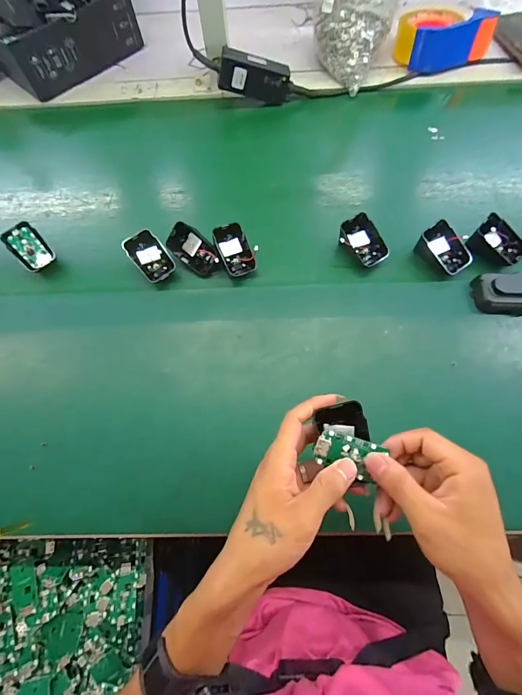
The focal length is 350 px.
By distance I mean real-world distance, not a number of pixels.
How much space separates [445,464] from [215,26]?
69.0cm

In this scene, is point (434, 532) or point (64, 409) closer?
point (434, 532)

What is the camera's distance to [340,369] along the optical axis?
1.417 feet

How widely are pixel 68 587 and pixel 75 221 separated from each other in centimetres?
51.2

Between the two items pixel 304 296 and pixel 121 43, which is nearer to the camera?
pixel 304 296

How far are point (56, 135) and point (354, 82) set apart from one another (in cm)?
63.3

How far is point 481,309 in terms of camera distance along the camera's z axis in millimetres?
438

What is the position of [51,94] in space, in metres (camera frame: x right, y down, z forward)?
(-0.380, -0.460, 0.627)

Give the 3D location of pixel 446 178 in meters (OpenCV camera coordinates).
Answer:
(0.296, -0.268, 0.549)

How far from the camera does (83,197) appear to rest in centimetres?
55.2

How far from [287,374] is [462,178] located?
42.2cm

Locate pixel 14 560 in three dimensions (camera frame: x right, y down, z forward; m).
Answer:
(-0.323, 0.279, 0.452)

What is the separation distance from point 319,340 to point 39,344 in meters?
0.37

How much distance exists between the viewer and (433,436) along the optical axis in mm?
272

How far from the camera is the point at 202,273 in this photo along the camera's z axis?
47.7 centimetres

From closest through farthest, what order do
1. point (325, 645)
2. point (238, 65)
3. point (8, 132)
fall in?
point (325, 645)
point (238, 65)
point (8, 132)

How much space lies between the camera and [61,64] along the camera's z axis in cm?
61.4

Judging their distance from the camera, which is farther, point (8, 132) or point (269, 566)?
point (8, 132)

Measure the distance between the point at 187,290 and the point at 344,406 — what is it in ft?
0.96

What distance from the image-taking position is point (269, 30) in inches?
28.26

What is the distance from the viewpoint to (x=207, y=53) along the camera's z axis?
0.57 metres

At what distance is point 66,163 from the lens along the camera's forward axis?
80.5cm

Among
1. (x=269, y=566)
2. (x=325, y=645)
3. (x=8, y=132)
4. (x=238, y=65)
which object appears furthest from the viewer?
(x=8, y=132)
